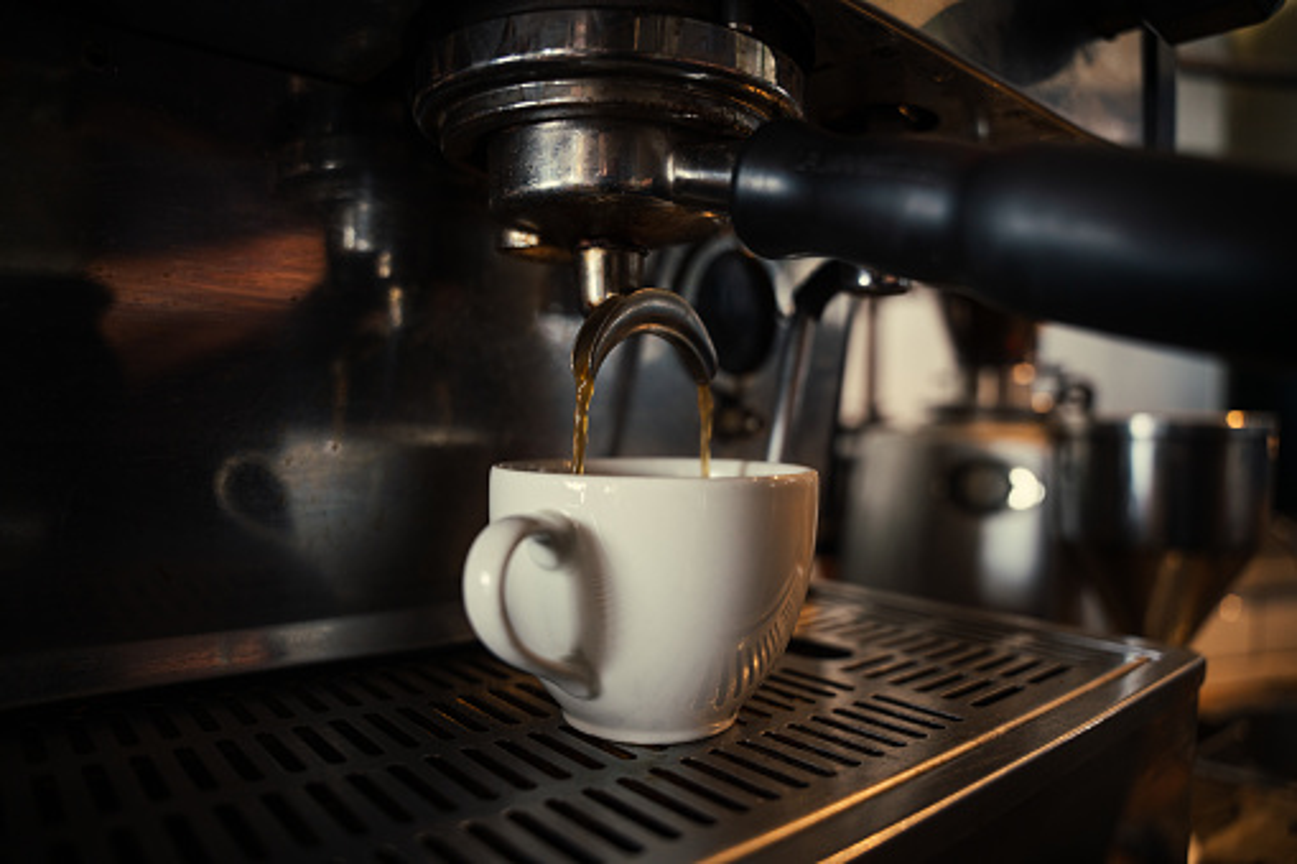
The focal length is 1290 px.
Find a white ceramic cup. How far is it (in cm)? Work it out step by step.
Pixel: (643, 587)
Edges: (465, 600), (809, 574)
Size in pixels = √((809 - 465)² + (600 - 574)²) = 345 px
Real size ≈ 8.9 cm
Distance = focal length · real size / size in pixels = 1290 · 8.9 / 345 = 33.3 cm
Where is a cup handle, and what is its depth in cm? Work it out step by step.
Pixel: (495, 605)
Edges: (503, 518), (538, 676)
Size in pixels = √((538 - 503)² + (676 - 518)²) = 162 px
Real size ≈ 4.0 cm
Distance = focal length · real size / size in pixels = 1290 · 4.0 / 162 = 31.9 cm
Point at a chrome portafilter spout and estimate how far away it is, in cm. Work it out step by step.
Pixel: (625, 327)
Edges: (577, 393), (699, 319)
Size in pixels = √((699 - 577)² + (393 - 319)²) = 143 px
Real size ≈ 4.0 cm
Distance = focal length · real size / size in pixels = 1290 · 4.0 / 143 = 36.1 cm
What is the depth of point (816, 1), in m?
0.342
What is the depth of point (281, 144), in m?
0.402
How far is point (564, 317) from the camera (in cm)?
47.1
